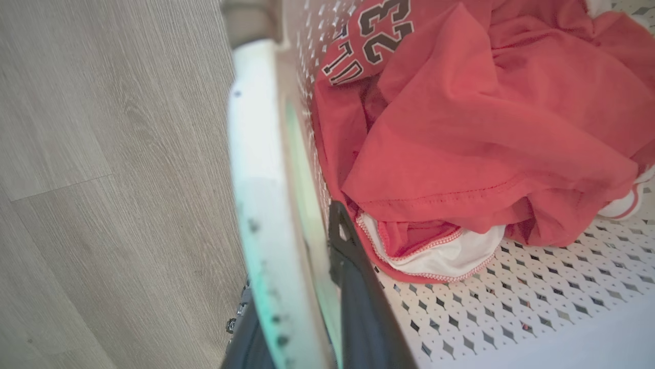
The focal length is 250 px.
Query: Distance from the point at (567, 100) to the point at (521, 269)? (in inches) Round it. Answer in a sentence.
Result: The real-world distance between the point at (521, 269) and the point at (567, 100) is approximately 5 in.
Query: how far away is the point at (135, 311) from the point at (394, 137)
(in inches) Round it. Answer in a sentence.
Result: The Euclidean distance from the point at (394, 137) to the point at (135, 311) measures 24 in.
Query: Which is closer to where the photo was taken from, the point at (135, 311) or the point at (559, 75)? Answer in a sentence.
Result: Comparing the point at (135, 311) with the point at (559, 75), the nearer to the camera is the point at (559, 75).
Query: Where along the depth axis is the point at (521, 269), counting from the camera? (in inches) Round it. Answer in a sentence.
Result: The point at (521, 269) lies at roughly 7 in from the camera.
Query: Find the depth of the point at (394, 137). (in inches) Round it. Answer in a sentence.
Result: The distance from the camera to the point at (394, 137) is 5 in.
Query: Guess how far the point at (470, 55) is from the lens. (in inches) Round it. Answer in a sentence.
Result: The distance from the camera to the point at (470, 55) comes out to 4 in.
